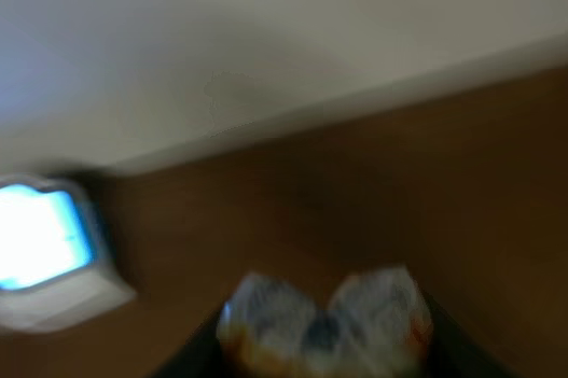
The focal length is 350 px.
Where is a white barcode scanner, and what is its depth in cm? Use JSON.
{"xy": [51, 284], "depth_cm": 29.9}
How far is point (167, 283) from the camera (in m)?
0.370
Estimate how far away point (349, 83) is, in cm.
45.0
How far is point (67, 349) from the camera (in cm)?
33.9
